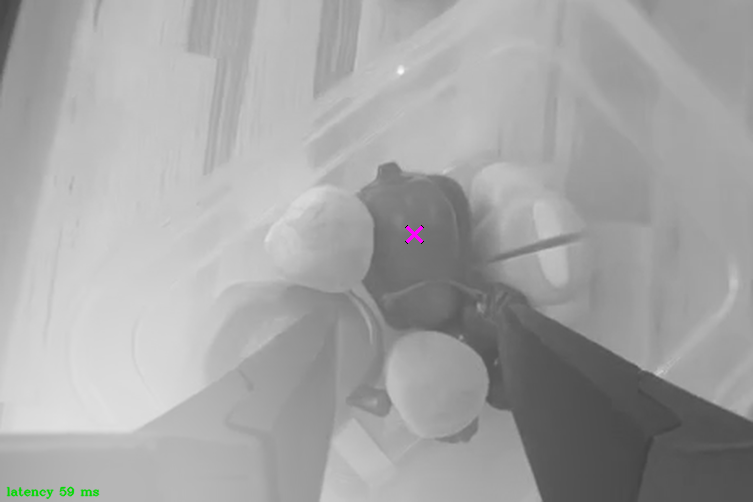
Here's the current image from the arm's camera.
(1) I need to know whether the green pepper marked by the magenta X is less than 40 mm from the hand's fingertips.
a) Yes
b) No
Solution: b
